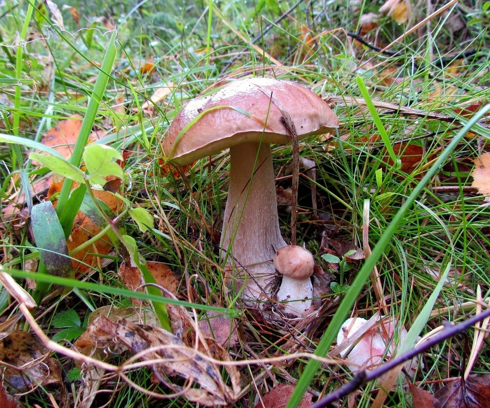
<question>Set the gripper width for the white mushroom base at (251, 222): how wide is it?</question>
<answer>I'd put it at 4.0 centimetres.</answer>
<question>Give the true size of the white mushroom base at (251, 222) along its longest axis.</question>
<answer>Estimated 11.9 centimetres.</answer>
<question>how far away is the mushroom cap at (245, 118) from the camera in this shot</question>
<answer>Maybe 20.7 centimetres.</answer>
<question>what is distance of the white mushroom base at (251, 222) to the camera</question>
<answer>About 27.4 centimetres.</answer>
